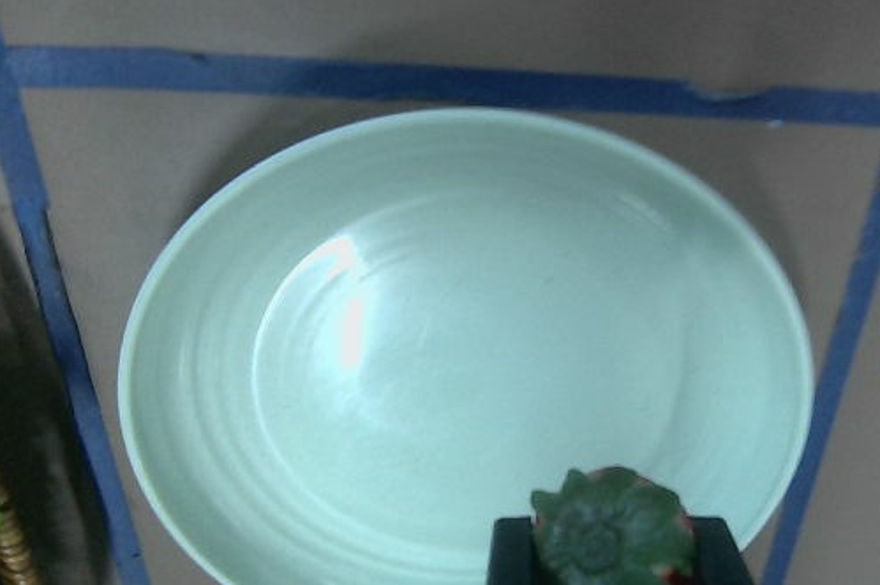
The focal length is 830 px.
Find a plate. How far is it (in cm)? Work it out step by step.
Pixel: (431, 311)
Edges: (131, 462), (776, 264)
Size in the image = √((776 − 131)² + (462 − 264)²) = 675 px
Actual size ≈ 18.6 cm
Distance from the camera = focal length × actual size ÷ size in the image = 830 × 18.6 ÷ 675 = 22.9 cm
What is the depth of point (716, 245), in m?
0.225
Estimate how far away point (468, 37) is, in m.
0.207
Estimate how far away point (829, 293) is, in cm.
25.9
